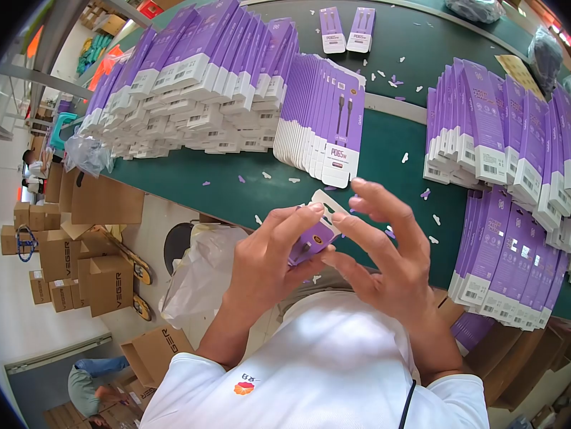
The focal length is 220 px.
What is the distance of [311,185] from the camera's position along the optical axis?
1.327 feet

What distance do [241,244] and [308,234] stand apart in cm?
8.2

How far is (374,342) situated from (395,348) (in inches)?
1.64

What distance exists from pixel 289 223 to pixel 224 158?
0.337 meters

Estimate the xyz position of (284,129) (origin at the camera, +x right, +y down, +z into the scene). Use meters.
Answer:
(-0.003, -0.147, 0.360)

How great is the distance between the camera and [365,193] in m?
0.196

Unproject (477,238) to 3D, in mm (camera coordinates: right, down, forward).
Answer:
(312, 34, 251)

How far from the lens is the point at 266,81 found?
314 mm

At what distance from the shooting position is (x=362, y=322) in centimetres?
34.5

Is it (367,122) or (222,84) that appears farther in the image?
(367,122)

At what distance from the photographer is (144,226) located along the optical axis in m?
1.605

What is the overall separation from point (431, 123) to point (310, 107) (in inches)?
9.16

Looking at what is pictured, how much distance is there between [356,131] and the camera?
0.373 metres

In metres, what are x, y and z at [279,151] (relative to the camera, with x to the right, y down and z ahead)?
(-0.011, -0.107, 0.361)

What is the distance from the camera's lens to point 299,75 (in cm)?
36.0

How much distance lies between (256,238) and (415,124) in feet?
1.207

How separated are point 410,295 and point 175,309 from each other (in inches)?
24.90

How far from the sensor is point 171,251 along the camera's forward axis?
923mm

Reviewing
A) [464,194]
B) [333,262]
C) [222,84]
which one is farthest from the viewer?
[464,194]

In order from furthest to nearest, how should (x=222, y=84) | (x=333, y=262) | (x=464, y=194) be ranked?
(x=464, y=194) → (x=222, y=84) → (x=333, y=262)

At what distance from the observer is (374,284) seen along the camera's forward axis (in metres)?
0.213

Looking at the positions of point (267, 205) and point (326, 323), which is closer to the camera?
point (326, 323)
